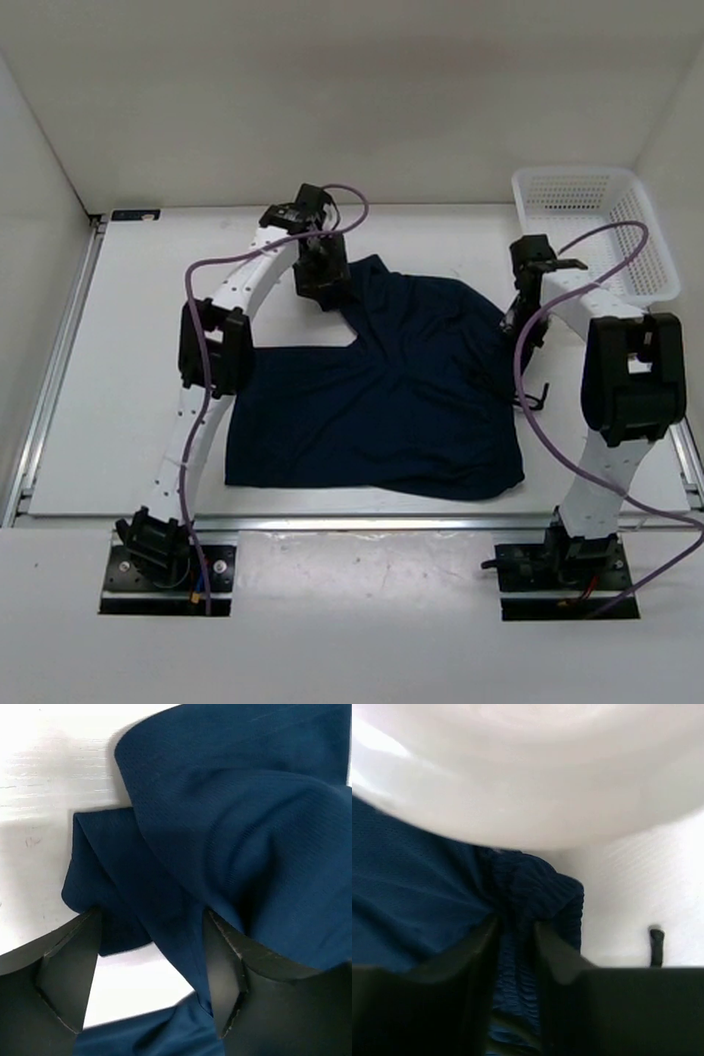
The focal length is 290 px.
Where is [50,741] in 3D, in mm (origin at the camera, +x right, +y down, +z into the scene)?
(-48, -53, 107)

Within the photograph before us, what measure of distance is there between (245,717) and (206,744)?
0.066 feet

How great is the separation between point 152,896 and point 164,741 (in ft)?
0.229

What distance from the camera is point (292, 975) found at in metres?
0.067

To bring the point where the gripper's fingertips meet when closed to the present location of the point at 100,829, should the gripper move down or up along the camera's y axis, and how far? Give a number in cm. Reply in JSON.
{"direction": "up", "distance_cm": 4.0}

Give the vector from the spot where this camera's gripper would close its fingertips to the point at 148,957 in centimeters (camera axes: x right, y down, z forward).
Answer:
(-0.5, 3.3, 3.8)

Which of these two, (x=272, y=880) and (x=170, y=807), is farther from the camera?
(x=272, y=880)

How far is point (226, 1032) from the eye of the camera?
92mm

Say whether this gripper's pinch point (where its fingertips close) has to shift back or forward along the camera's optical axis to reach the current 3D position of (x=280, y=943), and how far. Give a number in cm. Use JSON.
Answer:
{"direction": "forward", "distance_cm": 3.0}

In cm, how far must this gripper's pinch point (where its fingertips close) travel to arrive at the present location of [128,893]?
1.9

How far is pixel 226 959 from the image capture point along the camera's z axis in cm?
9.1

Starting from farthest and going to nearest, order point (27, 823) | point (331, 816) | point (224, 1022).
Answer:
1. point (331, 816)
2. point (27, 823)
3. point (224, 1022)

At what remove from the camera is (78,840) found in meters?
0.126

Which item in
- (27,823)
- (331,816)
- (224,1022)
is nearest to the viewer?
(224,1022)

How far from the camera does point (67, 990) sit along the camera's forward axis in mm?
97

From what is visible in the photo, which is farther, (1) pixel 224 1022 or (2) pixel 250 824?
(2) pixel 250 824

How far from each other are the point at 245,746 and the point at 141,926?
99 millimetres

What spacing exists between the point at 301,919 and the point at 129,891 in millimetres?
105

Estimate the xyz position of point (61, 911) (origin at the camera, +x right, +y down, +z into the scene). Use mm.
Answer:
(-59, 16, 147)

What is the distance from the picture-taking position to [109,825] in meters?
0.125

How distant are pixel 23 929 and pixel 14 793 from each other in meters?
0.070

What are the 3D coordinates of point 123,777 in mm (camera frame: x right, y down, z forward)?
(-22, -43, 118)

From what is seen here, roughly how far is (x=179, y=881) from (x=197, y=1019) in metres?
0.145

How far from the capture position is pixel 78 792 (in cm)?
12.0

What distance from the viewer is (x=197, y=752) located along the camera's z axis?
121 mm

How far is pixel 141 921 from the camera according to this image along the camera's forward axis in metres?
0.147

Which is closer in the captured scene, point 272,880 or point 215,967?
point 215,967
